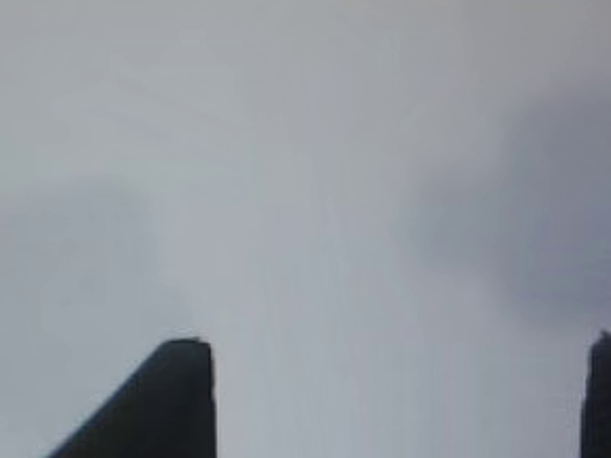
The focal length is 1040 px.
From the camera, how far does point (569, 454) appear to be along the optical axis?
0.282 meters

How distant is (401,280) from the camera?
0.294m

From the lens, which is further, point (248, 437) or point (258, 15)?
point (258, 15)

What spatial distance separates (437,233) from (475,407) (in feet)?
0.160

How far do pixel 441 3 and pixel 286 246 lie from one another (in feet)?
0.287

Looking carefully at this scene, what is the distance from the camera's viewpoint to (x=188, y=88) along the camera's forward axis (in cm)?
31.0

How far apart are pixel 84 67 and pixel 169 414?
0.229m

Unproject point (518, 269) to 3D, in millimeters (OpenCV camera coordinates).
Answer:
(60, 11, 293)

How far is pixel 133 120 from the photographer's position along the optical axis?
310mm

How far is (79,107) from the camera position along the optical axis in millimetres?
311

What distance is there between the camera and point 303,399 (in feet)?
0.951

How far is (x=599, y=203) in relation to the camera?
11.62 inches

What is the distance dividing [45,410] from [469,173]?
0.133 meters

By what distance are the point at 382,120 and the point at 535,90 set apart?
0.152ft

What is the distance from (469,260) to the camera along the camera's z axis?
29.4cm

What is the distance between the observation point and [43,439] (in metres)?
0.293

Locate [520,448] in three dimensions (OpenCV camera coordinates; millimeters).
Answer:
(58, 58, 283)

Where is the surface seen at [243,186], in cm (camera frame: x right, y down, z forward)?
(-1.8, -1.2, 30.3)

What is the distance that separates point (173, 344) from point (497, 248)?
9.4cm
